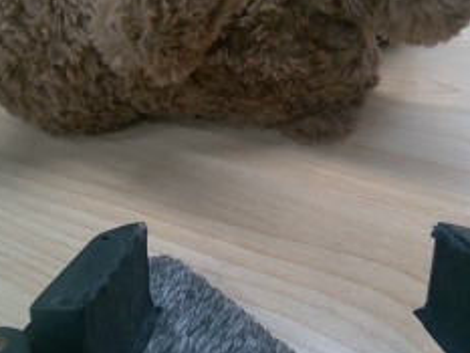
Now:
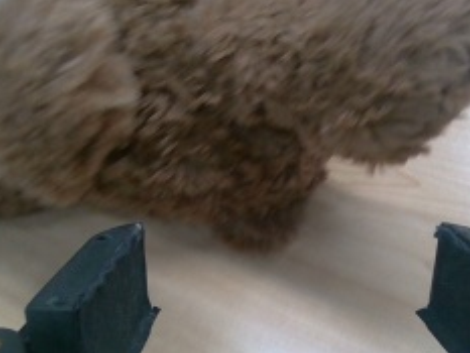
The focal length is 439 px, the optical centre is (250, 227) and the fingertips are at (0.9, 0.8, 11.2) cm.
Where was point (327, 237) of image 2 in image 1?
[382, 130]
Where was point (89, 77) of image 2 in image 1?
out of view
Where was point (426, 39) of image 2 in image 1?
out of view
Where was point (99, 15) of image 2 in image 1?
out of view
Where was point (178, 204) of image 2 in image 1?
[262, 92]
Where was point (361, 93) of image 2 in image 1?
out of view
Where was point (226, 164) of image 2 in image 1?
[305, 52]
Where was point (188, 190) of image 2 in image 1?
[274, 74]
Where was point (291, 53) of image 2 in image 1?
out of view
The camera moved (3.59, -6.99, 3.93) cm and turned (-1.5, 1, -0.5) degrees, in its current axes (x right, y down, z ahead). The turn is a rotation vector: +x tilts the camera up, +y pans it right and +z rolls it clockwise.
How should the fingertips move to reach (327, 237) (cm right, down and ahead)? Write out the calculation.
Same point in image 1: (382, 130)
Lens distortion: small
With the camera's turn undone = (382, 130) rotated by (1.5, -1, 0.5) degrees = (375, 120)
Disparity in y = 120 - 237 = -117 px
Pixels from centre = 120 - 227 = -107 px
Depth = (focal length * move down - pixels from centre * move ahead) / disparity = (439 * (-6.99) - (-107) * 3.93) / (-117) = (-3068.61 - (-420.51)) / (-117) = -2648.1 / (-117) = 22.6 cm
Right of the camera = (x - centre x) * depth / focal length = (327 - 250) * 22.6 / 439 = 4.0 cm
Down from the camera = (y - centre y) * depth / focal length = (237 - 227) * 22.6 / 439 = 0.5 cm
From the fingertips = (right, down, depth) - fingertips = (4.0, 0.5, 22.6) - (0.9, 0.8, 11.2) = (3.1, -0.3, 11.4) cm
Would closing now pinch that exact spot? no
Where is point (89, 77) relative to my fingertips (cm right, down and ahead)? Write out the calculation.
Same point in image 1: out of view, so can't triangulate
Estimated depth: about 15.3 cm
Right of the camera = (x - centre x) * depth / focal length = (89 - 250) * 15.3 / 439 = -5.6 cm
Down from the camera = (y - centre y) * depth / focal length = (77 - 227) * 15.3 / 439 = -5.2 cm
From the fingertips = (right, down, depth) - fingertips = (-5.6, -5.2, 15.3) - (0.9, 0.8, 11.2) = (-6.5, -6.0, 4.1) cm
Would closing now pinch that exact spot? no
